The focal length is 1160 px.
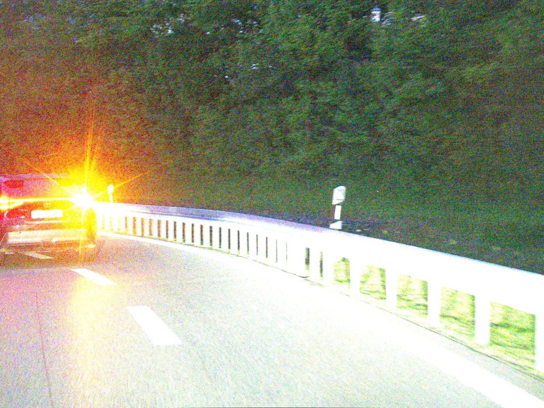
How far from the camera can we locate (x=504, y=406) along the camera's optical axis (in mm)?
7732

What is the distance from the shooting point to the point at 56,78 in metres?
43.1

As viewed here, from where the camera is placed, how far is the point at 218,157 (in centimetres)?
3295

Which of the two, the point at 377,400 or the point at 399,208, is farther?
the point at 399,208

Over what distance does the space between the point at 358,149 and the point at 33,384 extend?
1813 centimetres

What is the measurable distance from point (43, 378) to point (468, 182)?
1255cm

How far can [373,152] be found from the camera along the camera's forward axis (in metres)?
25.2

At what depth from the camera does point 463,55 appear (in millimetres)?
19827

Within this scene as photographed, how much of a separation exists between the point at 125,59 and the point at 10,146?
8.87 meters

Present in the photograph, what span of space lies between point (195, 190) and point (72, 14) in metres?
13.8

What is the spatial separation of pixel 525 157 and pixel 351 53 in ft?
28.4

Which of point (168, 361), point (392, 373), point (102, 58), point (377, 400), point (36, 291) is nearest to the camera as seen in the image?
point (377, 400)

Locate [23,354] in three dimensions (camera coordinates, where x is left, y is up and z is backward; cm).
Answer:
(222, -133, -1040)

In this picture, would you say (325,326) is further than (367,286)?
No

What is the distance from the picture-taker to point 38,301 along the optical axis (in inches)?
581

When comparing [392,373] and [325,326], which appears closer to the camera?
[392,373]

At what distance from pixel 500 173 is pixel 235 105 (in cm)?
1539

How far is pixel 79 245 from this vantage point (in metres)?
19.2

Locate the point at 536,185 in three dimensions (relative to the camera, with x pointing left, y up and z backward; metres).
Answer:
(-4.07, 0.29, -17.95)

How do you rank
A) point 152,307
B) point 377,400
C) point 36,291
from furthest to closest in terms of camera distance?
point 36,291 > point 152,307 > point 377,400

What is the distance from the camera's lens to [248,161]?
3166cm

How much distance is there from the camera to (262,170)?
30935mm

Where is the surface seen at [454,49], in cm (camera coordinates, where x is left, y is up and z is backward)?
(-308, 261, -1971)
